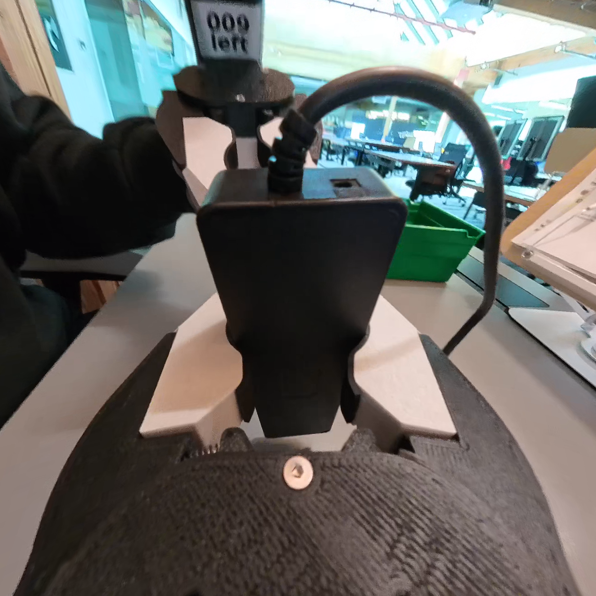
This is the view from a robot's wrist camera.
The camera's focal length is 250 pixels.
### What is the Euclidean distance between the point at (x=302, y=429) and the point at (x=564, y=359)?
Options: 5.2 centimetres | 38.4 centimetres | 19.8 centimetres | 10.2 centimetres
38.4 centimetres

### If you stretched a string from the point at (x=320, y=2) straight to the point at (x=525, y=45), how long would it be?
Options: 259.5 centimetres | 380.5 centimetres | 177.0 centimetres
380.5 centimetres

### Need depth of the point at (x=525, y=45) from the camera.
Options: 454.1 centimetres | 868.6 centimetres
454.1 centimetres

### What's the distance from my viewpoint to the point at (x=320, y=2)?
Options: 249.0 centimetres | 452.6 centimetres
452.6 centimetres

